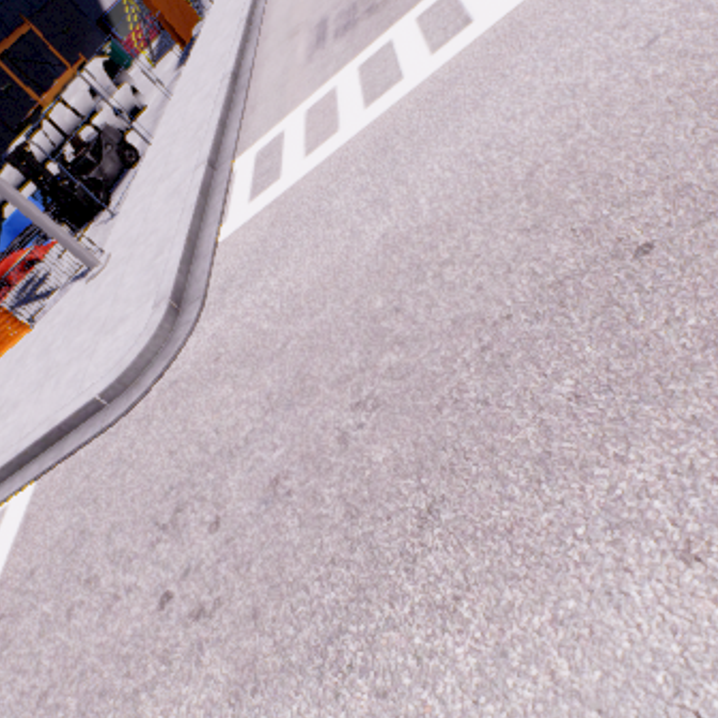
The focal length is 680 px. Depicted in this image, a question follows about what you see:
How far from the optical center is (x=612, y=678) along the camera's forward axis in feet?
9.07

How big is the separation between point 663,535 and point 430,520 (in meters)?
1.32

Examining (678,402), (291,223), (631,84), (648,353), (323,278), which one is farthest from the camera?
(291,223)

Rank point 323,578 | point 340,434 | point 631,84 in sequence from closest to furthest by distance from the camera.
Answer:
point 323,578 < point 340,434 < point 631,84

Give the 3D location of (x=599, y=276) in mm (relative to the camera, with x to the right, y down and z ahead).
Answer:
(1510, -500, 4380)

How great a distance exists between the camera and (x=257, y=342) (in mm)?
6930

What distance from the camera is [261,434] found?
18.9 feet

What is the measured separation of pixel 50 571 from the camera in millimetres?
6663

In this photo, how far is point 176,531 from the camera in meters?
5.64

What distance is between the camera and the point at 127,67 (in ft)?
123

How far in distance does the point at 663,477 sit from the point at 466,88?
18.2ft

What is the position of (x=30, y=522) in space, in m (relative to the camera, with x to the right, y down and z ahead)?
(-3.83, 1.93, 7.78)

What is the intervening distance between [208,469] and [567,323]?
333 centimetres

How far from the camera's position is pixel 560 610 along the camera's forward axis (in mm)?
3096

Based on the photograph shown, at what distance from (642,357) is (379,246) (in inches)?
129

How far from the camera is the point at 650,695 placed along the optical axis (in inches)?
104

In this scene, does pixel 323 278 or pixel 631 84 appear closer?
pixel 631 84

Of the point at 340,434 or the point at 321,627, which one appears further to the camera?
the point at 340,434

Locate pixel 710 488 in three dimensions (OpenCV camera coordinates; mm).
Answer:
(1564, 586, 3040)

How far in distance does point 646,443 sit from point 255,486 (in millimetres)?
3017

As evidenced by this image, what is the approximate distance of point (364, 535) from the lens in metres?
4.21

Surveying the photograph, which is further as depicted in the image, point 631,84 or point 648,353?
point 631,84

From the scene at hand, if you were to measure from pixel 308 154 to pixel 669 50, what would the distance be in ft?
16.9
